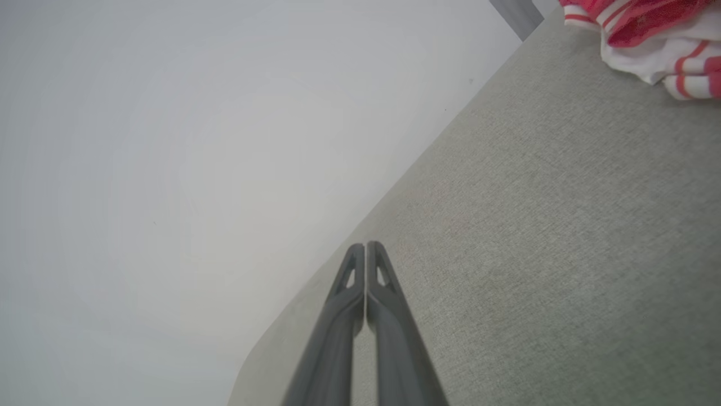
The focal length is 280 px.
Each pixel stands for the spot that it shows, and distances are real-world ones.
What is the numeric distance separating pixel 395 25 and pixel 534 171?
1.310 ft

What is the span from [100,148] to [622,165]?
27.84 inches

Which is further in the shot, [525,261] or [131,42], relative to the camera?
[131,42]

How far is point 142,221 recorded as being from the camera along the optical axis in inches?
21.69

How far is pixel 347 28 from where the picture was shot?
476 mm

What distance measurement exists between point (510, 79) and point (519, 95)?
4.7 cm

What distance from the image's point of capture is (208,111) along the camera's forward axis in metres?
0.491

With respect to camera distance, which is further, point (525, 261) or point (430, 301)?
point (430, 301)

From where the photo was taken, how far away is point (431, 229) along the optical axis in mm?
278

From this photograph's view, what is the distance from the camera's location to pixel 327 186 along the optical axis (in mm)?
566

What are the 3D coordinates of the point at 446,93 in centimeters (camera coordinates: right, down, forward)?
(16.8, -20.9, 53.5)

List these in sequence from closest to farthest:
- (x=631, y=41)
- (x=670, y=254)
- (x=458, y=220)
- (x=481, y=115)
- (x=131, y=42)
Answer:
(x=670, y=254) → (x=631, y=41) → (x=458, y=220) → (x=481, y=115) → (x=131, y=42)

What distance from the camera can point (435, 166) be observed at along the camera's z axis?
34.7 centimetres

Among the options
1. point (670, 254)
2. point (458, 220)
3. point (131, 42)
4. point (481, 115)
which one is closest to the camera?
point (670, 254)

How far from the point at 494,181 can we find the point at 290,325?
0.407 meters

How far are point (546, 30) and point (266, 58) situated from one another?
412mm

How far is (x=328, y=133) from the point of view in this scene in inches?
21.00

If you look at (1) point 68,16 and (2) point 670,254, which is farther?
(1) point 68,16

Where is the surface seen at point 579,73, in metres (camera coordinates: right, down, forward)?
(0.185, -0.109, 0.228)

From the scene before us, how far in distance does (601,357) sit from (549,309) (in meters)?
0.032

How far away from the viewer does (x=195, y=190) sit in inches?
21.01

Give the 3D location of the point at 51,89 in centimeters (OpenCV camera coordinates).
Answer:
(-51.0, -18.5, 43.1)

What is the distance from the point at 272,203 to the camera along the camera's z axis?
56.2cm
